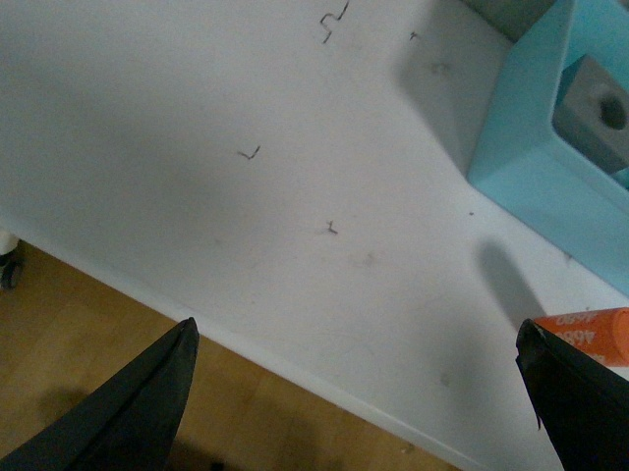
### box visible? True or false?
True.

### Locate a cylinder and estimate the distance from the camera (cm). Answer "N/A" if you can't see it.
<585, 335>, 31.6 cm

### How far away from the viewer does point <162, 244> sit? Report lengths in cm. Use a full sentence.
In camera coordinates, point <162, 244> has a depth of 27.4 cm.

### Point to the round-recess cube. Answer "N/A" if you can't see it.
<595, 109>

